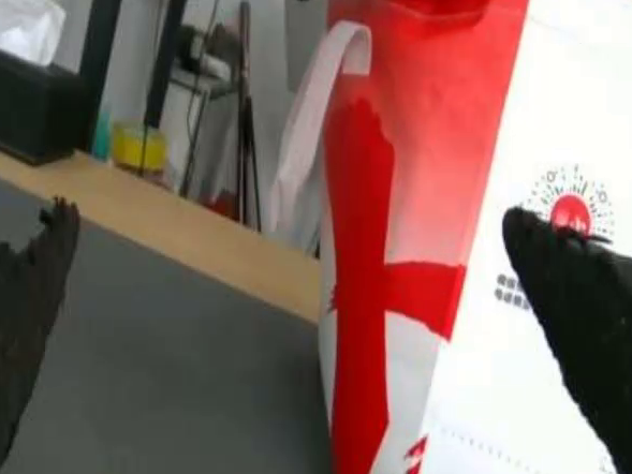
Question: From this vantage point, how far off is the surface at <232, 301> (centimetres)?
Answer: 60.3cm

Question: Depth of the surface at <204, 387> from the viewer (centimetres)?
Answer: 44.8cm

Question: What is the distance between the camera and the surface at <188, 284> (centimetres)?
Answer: 58.1cm

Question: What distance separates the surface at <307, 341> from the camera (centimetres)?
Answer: 60.7cm

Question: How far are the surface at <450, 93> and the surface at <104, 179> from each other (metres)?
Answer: 0.600m

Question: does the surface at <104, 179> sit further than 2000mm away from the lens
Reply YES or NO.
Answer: NO

